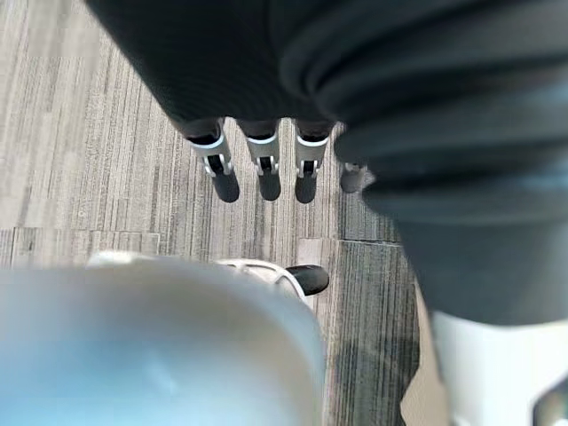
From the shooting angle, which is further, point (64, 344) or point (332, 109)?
point (64, 344)

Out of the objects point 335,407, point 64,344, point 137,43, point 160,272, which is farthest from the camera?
point 335,407

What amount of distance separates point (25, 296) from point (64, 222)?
2.272 feet

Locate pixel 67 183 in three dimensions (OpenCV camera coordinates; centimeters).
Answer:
(-52.6, -9.0, 63.2)

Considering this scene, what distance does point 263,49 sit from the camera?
0.06 meters

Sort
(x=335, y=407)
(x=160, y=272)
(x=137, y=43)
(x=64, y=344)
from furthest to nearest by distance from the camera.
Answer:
(x=335, y=407) → (x=160, y=272) → (x=64, y=344) → (x=137, y=43)

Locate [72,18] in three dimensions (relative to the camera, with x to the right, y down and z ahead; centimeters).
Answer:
(-55.1, -51.0, 66.4)

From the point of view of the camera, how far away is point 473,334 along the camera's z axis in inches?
2.51

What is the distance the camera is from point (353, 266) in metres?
0.55

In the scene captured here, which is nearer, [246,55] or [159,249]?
[246,55]

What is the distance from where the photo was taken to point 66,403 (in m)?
0.08

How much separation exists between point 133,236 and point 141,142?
0.709ft

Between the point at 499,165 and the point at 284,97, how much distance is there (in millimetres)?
53

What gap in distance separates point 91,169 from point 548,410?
788 mm

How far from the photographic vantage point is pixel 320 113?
7.9 centimetres

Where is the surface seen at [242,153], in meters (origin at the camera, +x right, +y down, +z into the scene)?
(-0.108, -0.149, 0.591)

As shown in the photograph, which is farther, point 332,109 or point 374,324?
point 374,324

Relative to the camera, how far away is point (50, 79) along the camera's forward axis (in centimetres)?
66.0

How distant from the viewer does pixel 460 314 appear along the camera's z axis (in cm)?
6.4

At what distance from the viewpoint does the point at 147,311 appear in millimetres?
106

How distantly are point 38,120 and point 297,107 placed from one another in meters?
0.88

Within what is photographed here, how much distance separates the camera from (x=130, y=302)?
10.6cm

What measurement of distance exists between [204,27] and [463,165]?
0.06 metres
